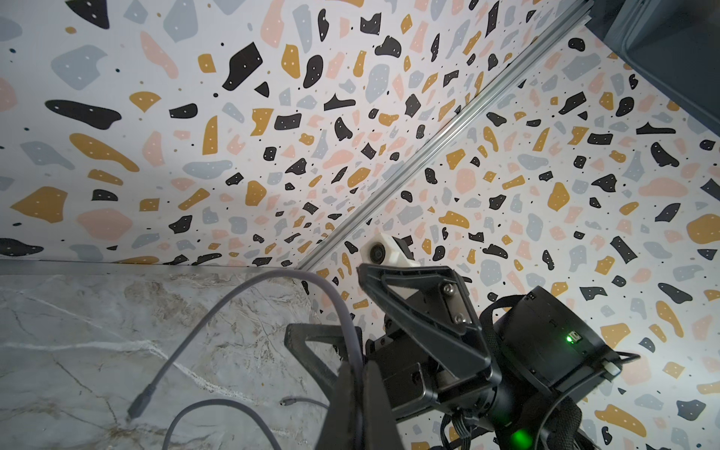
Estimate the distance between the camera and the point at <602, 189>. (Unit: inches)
Roughly 22.6 inches from the viewpoint.

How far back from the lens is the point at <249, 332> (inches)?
Somewhere near 19.6 inches.

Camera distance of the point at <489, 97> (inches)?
I'd say 24.7 inches.

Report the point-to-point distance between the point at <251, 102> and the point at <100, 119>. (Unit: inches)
Estimated: 6.1 inches.

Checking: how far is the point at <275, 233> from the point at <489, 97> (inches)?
I'd say 24.1 inches.

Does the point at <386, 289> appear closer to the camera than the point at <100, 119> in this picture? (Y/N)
Y

